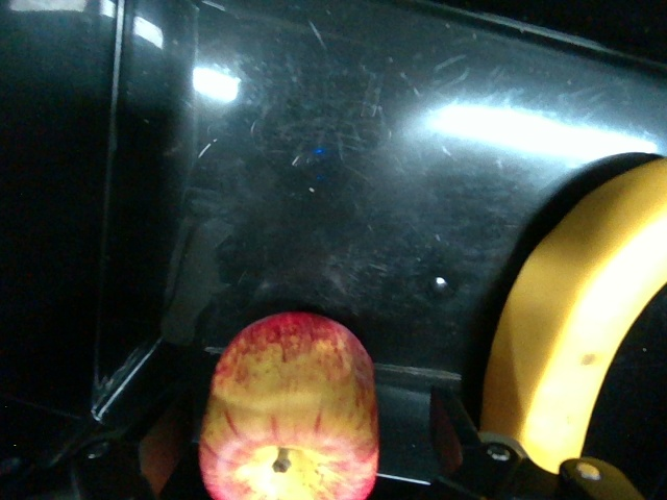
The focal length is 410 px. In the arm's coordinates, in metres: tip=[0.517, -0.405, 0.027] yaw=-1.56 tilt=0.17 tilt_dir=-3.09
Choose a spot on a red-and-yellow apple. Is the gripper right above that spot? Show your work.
Red-and-yellow apple: at (289, 407)
Where the gripper would land: (311, 407)
Error right in the picture ~ -0.005 m
Error up in the picture ~ 0.024 m
Picture right, in the arm's axes = (cos(yaw), sin(yaw)) = (cos(-1.56), sin(-1.56)) = (0.011, -1.000)
Picture up, in the arm's axes = (-sin(yaw), cos(yaw)) = (1.000, 0.011)
Move = error right * picture right + error up * picture up = -0.005 * (0.011, -1.000) + 0.024 * (1.000, 0.011) = (0.024, 0.005) m
New position = tip + move = (0.517, -0.405) + (0.024, 0.005) = (0.541, -0.400) m
Length of the move = sqrt(0.024**2 + 0.005**2) = 0.025 m
Lined up (within 0.02 m)? 0.025 >= 0.02, so no
